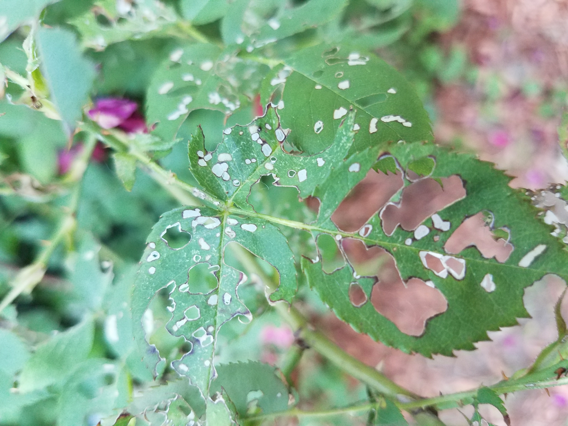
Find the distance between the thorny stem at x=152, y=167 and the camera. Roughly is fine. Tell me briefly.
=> 10 centimetres from the camera.
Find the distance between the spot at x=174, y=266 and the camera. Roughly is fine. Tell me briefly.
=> 9 centimetres from the camera.
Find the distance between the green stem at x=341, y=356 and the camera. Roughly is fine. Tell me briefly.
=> 11 centimetres from the camera.
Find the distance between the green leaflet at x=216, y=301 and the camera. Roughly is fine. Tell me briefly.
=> 9 centimetres from the camera.
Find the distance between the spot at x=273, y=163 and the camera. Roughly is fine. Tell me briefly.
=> 10 centimetres from the camera.
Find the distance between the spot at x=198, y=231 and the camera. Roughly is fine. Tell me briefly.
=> 10 centimetres from the camera.
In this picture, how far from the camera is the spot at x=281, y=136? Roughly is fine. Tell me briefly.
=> 9 centimetres.
